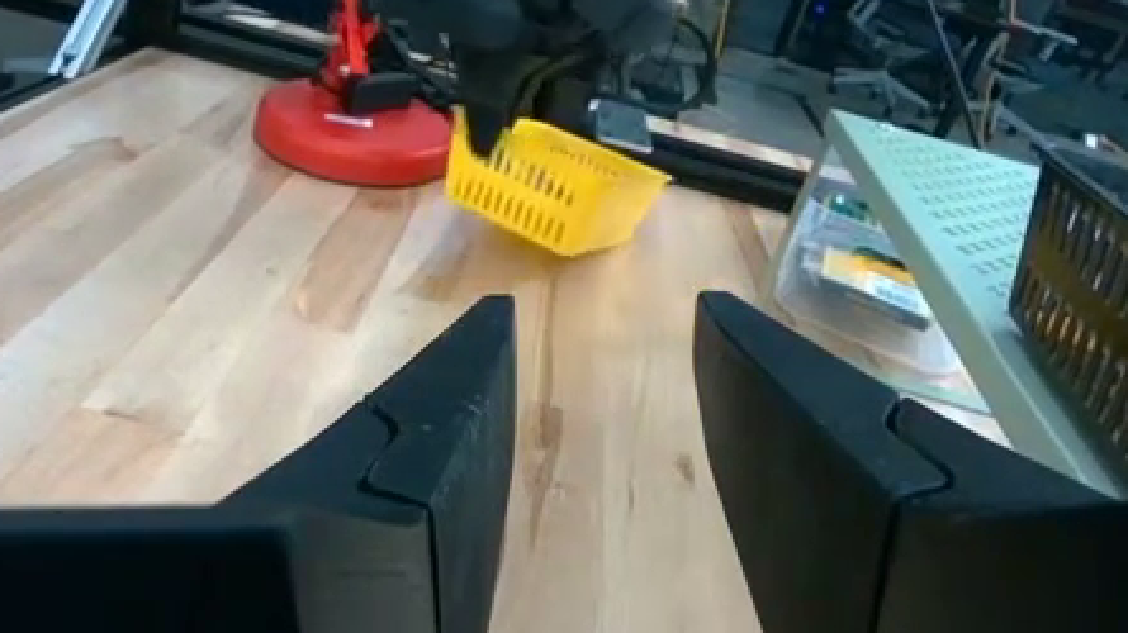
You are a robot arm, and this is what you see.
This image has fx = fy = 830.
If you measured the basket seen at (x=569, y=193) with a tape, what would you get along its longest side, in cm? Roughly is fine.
Roughly 13 cm at its longest.
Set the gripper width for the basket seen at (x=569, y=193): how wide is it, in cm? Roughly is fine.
I'd put it at 7 cm.
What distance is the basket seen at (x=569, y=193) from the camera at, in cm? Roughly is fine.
I'd say 47 cm.
